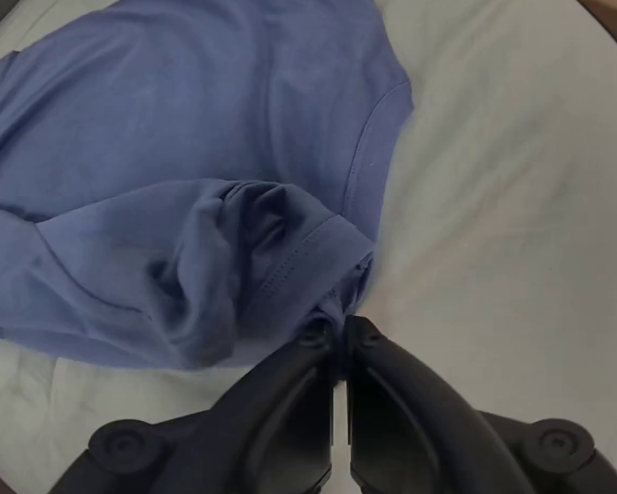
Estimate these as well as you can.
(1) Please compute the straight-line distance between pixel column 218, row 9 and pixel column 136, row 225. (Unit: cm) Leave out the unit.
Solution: 19.0
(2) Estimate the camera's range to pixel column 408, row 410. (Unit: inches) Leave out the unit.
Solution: 2.5
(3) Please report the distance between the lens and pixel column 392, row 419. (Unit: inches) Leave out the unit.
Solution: 2.7
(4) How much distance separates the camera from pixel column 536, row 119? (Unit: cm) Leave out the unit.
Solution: 15.2
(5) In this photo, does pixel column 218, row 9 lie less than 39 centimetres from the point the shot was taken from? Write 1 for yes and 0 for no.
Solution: 1
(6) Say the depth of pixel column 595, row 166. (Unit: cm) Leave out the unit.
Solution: 13.9
